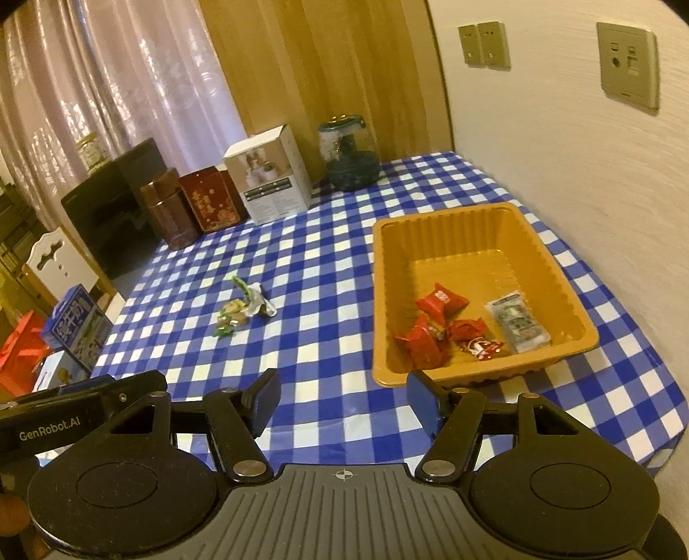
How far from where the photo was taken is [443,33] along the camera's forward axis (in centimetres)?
52.3

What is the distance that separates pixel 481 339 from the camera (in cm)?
32.4

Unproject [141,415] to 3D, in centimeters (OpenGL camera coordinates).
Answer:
(-5.4, -3.2, -7.1)

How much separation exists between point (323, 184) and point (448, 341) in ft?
1.871

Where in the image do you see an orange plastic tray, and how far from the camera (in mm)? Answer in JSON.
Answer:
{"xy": [431, 241], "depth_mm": 453}

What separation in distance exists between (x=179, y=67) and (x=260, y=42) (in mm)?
1022

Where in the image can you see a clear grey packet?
(519, 323)

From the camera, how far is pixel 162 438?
0.200 ft

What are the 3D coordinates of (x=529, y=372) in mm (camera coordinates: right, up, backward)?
(196, -78, -291)

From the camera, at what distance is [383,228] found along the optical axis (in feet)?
1.475

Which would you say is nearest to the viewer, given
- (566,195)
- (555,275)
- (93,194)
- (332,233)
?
(555,275)

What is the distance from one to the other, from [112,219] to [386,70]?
0.937 meters

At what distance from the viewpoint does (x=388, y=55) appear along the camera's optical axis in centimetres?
59.5

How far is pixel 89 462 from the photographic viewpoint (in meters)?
0.046

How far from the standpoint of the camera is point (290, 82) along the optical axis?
623 mm

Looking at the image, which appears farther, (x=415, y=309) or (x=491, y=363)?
(x=415, y=309)

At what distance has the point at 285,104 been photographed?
0.658 m

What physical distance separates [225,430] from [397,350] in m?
0.252

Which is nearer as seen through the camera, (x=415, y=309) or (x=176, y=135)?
(x=415, y=309)
